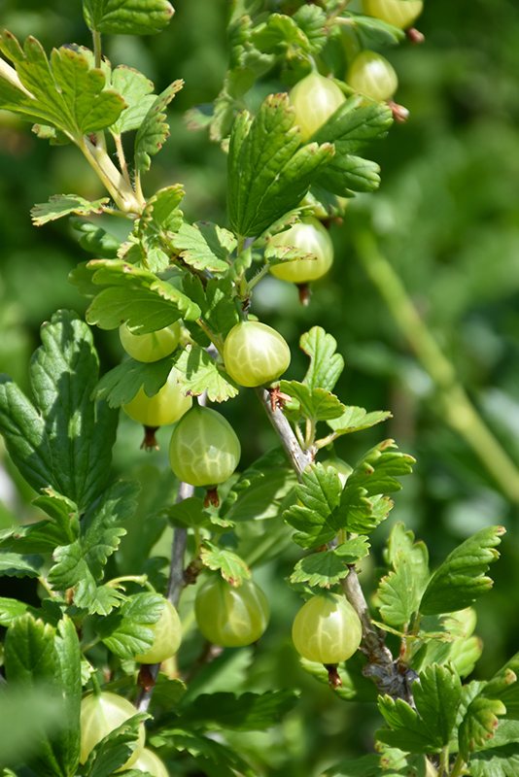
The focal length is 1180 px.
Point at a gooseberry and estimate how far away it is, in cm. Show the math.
Location: (106, 723)
Edge pixels: (91, 693), (126, 768)
Span in the image = √((126 - 91)² + (768 - 693)²) = 83 px
Physical span ≈ 1.9 cm
Distance = focal length · physical span / span in the image = 1180 · 1.9 / 83 = 27.0 cm
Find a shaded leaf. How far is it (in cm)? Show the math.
Location: (463, 574)
Edge pixels: (429, 614), (501, 526)
Span in the image = √((501 - 429)² + (614 - 526)²) = 114 px
Physical span ≈ 2.6 cm
Distance = focal length · physical span / span in the image = 1180 · 2.6 / 114 = 26.9 cm
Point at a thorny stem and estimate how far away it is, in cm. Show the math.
Location: (352, 586)
Edge pixels: (259, 388), (413, 705)
Span in the image = √((413 - 259)² + (705 - 388)²) = 352 px
Physical span ≈ 8.5 cm
Distance = focal length · physical span / span in the image = 1180 · 8.5 / 352 = 28.5 cm
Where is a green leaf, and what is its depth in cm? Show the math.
Location: (269, 167)
Edge pixels: (249, 236), (287, 95)
Span in the image = √((287 - 249)² + (236 - 95)²) = 146 px
Physical span ≈ 3.3 cm
Distance = focal length · physical span / span in the image = 1180 · 3.3 / 146 = 26.7 cm
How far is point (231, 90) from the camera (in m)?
0.309
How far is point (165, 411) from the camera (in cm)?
29.8
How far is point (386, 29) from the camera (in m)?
0.313
